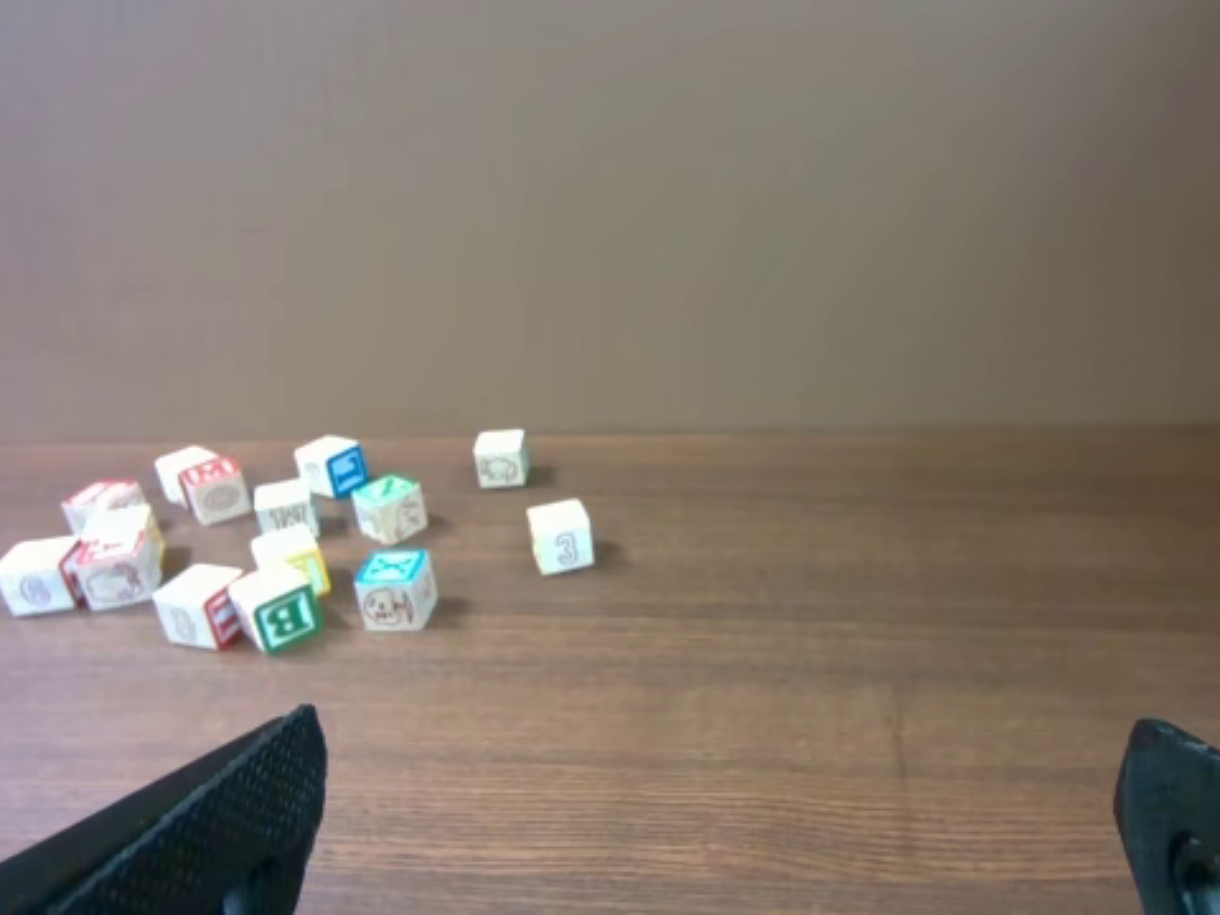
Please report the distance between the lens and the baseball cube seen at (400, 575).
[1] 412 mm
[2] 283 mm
1
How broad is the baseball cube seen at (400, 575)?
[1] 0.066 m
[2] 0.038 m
2
